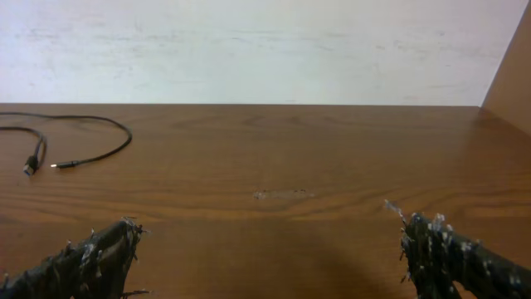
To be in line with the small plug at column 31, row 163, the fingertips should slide 33.9cm left.
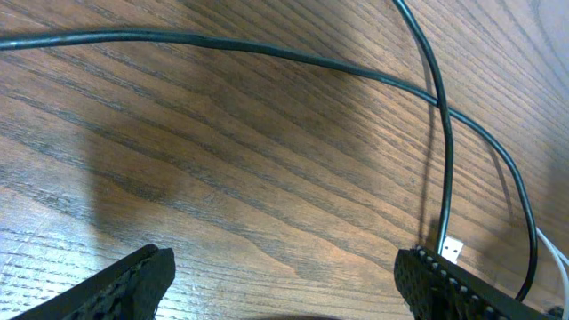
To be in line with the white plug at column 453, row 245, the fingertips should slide 11.8cm right.
